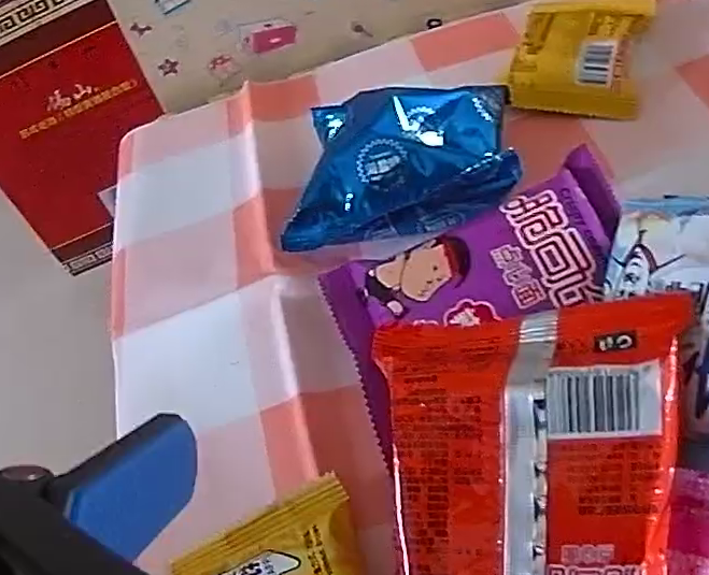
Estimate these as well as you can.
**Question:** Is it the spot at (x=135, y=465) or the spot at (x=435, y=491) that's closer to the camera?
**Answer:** the spot at (x=135, y=465)

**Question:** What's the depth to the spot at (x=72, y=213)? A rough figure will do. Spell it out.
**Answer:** seventy-two centimetres

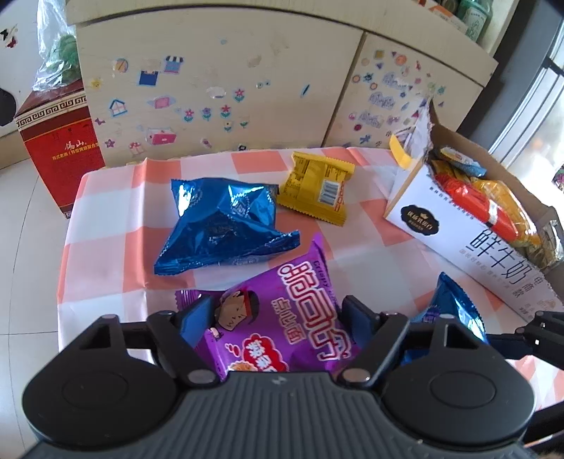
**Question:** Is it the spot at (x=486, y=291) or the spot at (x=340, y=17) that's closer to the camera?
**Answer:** the spot at (x=340, y=17)

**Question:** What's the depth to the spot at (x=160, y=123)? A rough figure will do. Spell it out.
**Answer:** twenty-three centimetres

